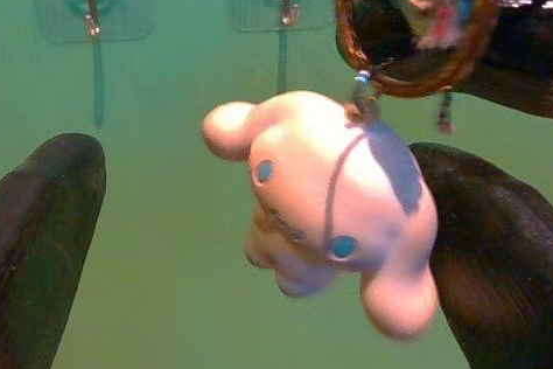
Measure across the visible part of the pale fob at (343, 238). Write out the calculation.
Physical span ≈ 4.7 cm
Edges: (291, 92), (375, 326)
Span in the image = √((375 − 291)² + (326 − 92)²) = 249 px
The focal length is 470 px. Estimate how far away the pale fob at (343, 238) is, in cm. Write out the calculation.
Distance = focal length × physical span ÷ span in the image = 470 × 4.7 ÷ 249 = 8.9 cm
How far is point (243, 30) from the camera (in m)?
0.237
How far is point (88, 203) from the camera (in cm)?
8.5
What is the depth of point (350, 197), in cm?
8.0
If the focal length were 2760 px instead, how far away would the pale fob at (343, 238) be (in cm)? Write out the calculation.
Distance = focal length × physical span ÷ span in the image = 2760 × 4.7 ÷ 249 = 52.1 cm
